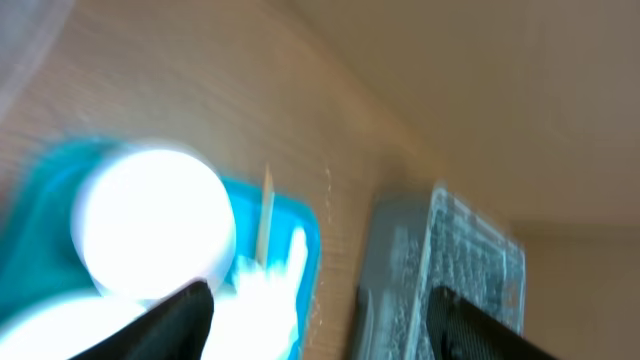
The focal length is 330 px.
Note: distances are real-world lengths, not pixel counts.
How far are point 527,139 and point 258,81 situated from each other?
44.5 cm

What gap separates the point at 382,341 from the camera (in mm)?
449

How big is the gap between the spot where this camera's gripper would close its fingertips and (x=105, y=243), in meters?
0.23

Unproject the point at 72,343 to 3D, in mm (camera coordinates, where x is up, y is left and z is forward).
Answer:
(-124, 190, 245)

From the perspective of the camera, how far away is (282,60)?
16.79 inches

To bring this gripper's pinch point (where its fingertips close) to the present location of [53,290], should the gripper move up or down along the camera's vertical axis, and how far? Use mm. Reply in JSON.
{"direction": "down", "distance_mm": 51}

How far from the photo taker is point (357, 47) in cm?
44.6

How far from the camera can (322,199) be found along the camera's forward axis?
465 millimetres

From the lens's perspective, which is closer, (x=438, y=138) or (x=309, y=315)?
(x=309, y=315)

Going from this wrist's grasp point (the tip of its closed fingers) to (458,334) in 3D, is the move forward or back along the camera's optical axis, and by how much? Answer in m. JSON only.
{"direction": "back", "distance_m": 0.021}

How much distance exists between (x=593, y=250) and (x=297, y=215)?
0.87 meters

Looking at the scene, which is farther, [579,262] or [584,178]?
[579,262]

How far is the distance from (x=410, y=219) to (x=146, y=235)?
0.36m

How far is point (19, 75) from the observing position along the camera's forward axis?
0.25m

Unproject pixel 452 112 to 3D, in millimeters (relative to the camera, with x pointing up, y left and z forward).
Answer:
(111, -212, 524)

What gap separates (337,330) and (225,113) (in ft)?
1.11

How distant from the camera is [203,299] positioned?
3.42 inches

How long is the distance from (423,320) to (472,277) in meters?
0.24

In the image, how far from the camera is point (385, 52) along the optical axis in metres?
0.44

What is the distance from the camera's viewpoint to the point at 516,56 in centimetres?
39.0

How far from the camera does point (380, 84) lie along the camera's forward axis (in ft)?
1.66

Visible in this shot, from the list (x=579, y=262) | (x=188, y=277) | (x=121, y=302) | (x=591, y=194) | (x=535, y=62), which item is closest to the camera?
(x=121, y=302)

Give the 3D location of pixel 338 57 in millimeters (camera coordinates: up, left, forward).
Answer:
(181, -25, 476)

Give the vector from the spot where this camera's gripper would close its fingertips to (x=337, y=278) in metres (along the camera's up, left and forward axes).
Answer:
(-0.110, -0.025, 0.383)

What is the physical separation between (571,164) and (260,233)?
55.6 centimetres

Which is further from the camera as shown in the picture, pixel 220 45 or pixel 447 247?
pixel 447 247

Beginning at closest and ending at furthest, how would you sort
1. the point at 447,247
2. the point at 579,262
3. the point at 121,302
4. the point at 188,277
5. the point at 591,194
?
the point at 121,302 < the point at 188,277 < the point at 447,247 < the point at 591,194 < the point at 579,262
